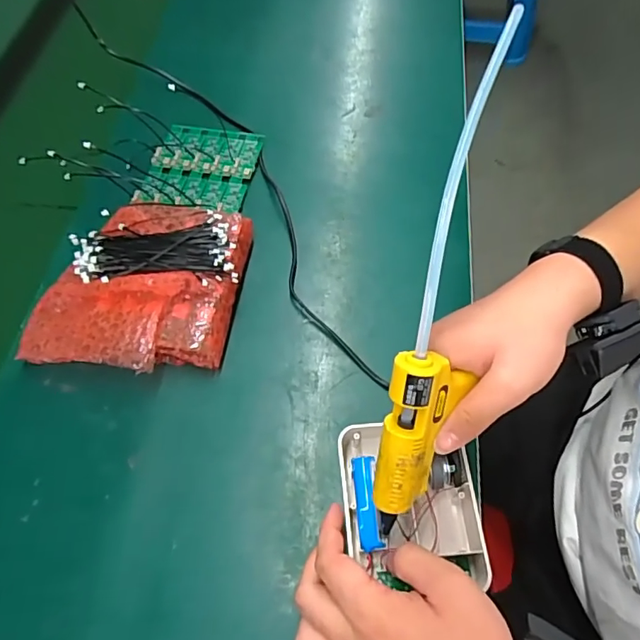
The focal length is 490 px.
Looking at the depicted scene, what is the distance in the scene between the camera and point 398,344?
0.48m

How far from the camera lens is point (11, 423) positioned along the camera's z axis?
17.63 inches

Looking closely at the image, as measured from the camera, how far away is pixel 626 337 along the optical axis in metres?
0.34

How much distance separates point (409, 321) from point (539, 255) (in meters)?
0.16

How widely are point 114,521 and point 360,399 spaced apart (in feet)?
0.74

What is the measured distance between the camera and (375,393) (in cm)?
45.2

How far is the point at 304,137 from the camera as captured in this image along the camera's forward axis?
24.16 inches

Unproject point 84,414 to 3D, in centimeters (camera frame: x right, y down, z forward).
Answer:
(-21.0, 8.5, 45.0)

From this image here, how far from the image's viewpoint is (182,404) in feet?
1.49

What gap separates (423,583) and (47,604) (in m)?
0.29

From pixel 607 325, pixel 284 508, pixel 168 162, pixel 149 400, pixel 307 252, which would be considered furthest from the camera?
pixel 168 162

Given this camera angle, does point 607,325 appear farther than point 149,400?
No

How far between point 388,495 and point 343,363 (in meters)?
0.16

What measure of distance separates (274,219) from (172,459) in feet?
0.89

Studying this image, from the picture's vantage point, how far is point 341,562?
333mm

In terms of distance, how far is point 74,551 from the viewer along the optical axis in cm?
39.9

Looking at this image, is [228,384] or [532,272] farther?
[228,384]

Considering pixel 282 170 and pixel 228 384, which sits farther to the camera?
pixel 282 170

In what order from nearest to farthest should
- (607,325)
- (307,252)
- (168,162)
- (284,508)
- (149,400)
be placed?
(607,325) → (284,508) → (149,400) → (307,252) → (168,162)

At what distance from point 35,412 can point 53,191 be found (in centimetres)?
28.2

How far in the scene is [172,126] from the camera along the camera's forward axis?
24.40 inches

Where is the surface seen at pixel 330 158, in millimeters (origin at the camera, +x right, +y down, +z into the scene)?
(14, -195, 597)

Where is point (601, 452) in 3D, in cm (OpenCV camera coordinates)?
(24.1, 11.3, 41.2)
